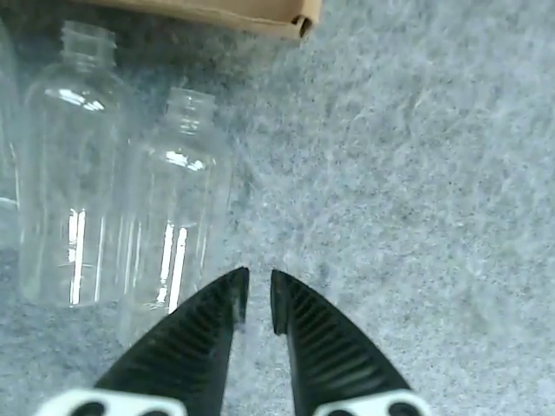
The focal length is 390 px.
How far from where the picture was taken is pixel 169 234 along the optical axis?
18.9cm

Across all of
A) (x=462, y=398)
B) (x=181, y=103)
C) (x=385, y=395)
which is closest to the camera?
(x=385, y=395)

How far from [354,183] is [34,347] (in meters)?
0.19

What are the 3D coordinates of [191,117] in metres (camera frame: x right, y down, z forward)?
(-0.043, -0.041, 0.175)

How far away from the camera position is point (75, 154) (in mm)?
178

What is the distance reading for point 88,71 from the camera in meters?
0.17

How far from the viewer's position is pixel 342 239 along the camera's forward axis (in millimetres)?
191

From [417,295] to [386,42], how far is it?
12.2 centimetres

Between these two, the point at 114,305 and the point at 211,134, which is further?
the point at 114,305

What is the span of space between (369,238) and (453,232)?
0.04 m

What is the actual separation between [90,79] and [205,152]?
5.7cm

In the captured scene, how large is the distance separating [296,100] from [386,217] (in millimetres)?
70

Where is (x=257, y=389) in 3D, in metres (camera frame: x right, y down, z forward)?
(-0.016, 0.099, 0.213)

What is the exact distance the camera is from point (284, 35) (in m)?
0.15

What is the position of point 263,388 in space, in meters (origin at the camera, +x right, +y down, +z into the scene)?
(-0.013, 0.098, 0.213)

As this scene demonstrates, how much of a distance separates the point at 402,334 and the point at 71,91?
19.7 centimetres

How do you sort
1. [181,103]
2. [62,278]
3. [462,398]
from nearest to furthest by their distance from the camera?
[181,103] < [62,278] < [462,398]

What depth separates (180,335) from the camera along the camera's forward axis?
0.316ft

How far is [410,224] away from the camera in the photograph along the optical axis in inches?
7.44

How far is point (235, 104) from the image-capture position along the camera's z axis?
0.17 metres

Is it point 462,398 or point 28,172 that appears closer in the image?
point 28,172

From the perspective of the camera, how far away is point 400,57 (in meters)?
0.17

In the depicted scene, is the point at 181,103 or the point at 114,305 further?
the point at 114,305
